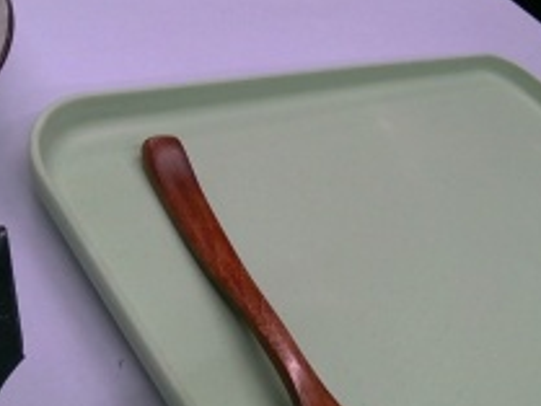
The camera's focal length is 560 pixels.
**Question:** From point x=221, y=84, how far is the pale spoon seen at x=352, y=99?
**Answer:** pale spoon not found

**Question:** Point to the wooden spoon.
**Answer:** x=260, y=329

**Question:** Find the distance between point x=187, y=275 and the camera.
**Answer:** 7.0 inches

